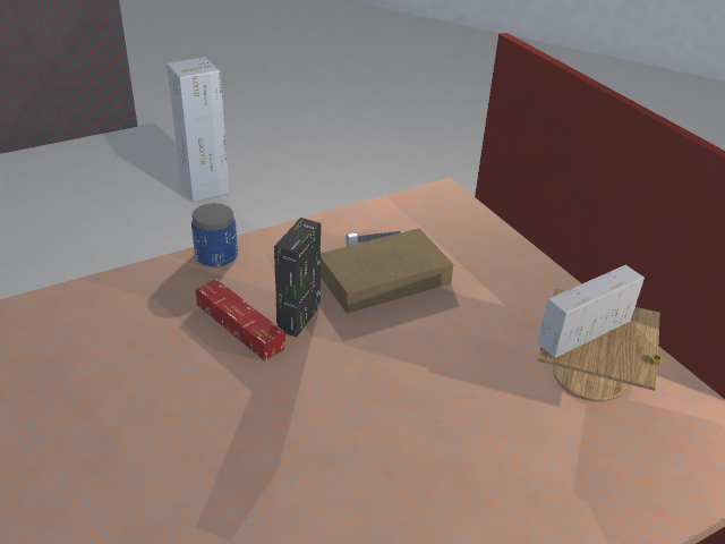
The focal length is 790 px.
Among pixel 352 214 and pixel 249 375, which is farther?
pixel 352 214

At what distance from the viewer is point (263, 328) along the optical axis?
128.4 cm

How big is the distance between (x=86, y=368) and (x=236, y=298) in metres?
0.264

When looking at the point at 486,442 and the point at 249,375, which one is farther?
the point at 249,375

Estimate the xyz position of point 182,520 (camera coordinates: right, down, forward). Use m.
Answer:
(-0.236, 0.326, 1.034)

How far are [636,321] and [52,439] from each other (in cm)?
90.5

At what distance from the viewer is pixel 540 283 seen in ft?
4.824

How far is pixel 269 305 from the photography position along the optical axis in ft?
4.560

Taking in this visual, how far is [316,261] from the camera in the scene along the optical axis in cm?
131.4

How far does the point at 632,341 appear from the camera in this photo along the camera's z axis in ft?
3.987

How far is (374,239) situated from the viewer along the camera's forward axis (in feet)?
4.865

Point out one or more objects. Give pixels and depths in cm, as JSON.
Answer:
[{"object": "jar", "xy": [214, 235], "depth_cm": 142.1}, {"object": "box", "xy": [384, 270], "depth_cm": 140.8}]

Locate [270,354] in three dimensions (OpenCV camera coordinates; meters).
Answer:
(-0.150, 0.133, 1.278)

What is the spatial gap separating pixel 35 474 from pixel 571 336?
30.97 inches

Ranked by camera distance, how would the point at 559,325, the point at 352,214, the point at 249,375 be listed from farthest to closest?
the point at 352,214, the point at 249,375, the point at 559,325

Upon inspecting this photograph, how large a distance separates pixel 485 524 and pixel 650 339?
40.5cm

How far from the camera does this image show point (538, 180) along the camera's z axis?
1.643m

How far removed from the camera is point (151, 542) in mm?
1007
